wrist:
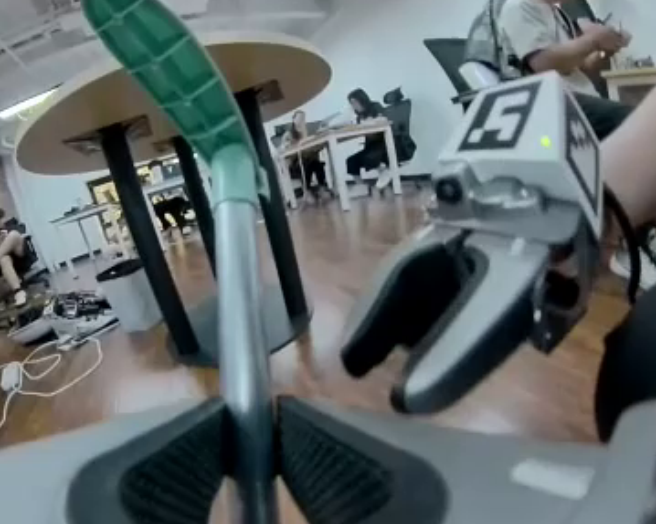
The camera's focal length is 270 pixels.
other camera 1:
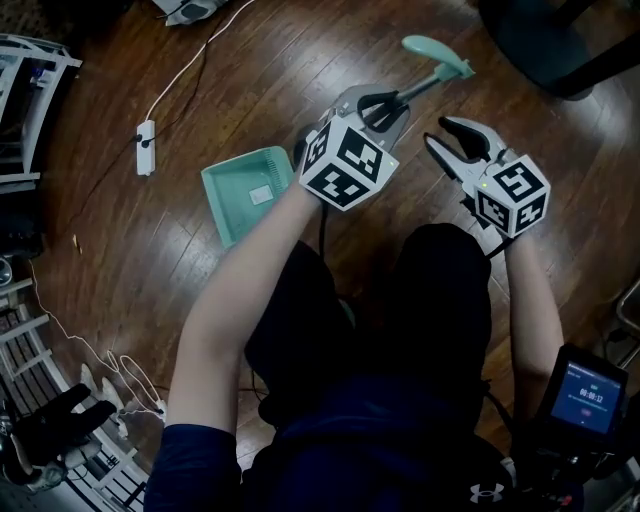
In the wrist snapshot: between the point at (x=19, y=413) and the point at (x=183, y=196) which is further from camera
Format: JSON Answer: {"value": "point at (x=183, y=196)"}
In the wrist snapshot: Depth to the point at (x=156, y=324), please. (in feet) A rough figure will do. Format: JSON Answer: {"value_ft": 3}
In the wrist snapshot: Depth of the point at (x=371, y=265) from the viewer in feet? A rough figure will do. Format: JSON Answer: {"value_ft": 4}
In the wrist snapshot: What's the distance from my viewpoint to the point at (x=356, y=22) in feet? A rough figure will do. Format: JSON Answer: {"value_ft": 10}
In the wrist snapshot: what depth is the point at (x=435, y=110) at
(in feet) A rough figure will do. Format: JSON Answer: {"value_ft": 10}
